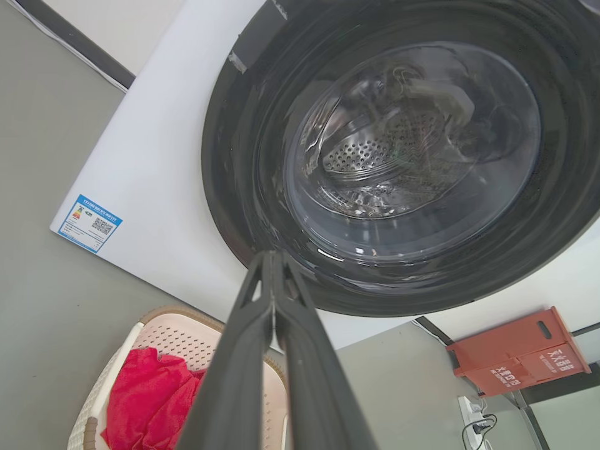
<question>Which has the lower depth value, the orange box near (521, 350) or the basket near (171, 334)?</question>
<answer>basket</answer>
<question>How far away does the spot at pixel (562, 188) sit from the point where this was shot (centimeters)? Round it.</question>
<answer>37</answer>
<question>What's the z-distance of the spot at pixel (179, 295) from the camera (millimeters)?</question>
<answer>530</answer>
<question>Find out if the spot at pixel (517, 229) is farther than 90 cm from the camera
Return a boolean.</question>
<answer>false</answer>
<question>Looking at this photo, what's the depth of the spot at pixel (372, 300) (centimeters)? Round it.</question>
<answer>50</answer>
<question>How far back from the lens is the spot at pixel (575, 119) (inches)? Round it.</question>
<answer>13</answer>
